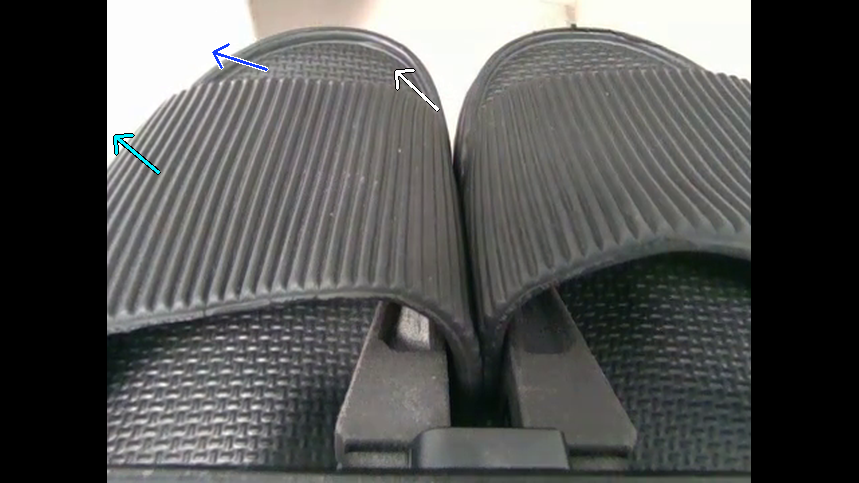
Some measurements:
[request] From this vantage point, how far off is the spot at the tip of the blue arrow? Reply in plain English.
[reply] About 27.9cm.
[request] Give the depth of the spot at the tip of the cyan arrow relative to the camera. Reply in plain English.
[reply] That's 34.8cm.
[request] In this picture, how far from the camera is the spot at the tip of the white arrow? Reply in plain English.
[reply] 15.5cm.
